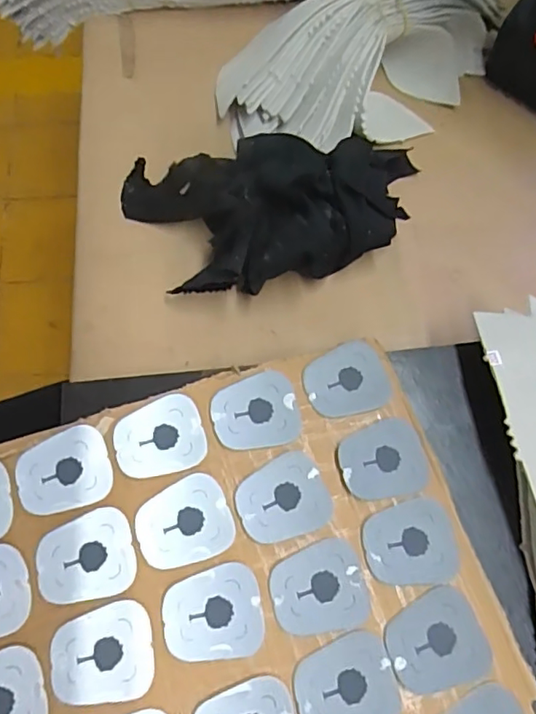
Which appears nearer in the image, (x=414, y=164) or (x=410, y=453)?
(x=410, y=453)

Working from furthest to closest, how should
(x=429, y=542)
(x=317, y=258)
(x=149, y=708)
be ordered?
(x=317, y=258), (x=429, y=542), (x=149, y=708)

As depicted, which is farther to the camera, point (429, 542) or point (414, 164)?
point (414, 164)

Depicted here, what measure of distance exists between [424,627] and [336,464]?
0.072 metres

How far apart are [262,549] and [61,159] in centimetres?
115.9

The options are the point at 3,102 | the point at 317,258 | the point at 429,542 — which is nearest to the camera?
the point at 429,542

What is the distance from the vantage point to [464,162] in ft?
1.115

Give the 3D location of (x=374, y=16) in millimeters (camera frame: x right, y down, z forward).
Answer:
(62, -197, 314)

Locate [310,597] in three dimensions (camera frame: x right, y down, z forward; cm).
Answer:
(1.7, 9.8, 23.0)

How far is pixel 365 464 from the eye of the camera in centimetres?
24.8

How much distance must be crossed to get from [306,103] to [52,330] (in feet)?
2.947

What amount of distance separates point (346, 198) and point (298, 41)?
0.108 metres

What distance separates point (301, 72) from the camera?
311 millimetres

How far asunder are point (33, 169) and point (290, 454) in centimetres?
115.1

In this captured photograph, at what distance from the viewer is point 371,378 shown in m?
0.264

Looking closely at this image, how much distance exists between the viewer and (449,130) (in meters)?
0.347

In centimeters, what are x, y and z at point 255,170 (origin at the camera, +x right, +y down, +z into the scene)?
(-0.6, -9.3, 27.5)

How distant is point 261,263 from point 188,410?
0.080 metres

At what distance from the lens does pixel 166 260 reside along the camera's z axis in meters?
0.309

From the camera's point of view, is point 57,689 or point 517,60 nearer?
point 57,689

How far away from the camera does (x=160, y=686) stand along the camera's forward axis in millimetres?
219

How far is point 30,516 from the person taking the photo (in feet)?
0.779

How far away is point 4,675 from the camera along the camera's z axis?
0.719 ft
